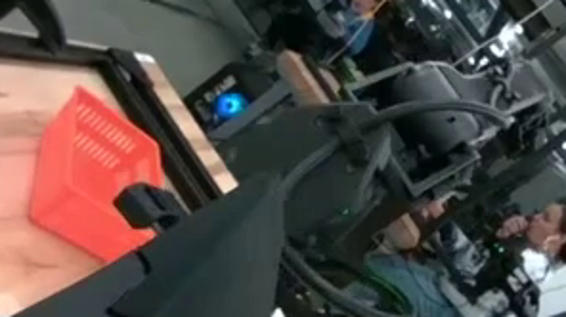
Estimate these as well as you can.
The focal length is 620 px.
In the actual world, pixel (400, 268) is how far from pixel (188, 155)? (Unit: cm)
149.0
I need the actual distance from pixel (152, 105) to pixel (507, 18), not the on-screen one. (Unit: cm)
367.8
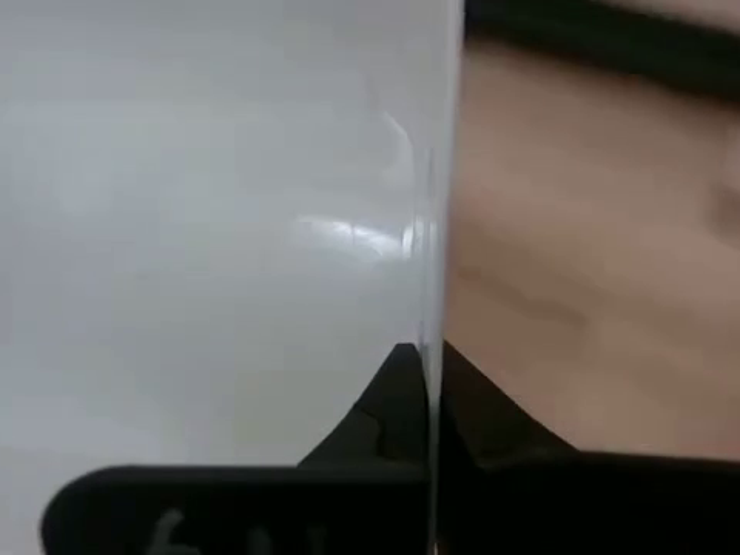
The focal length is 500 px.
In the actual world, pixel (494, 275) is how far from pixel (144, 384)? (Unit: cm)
15.7
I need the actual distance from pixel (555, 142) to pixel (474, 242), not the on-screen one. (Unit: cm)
5.7
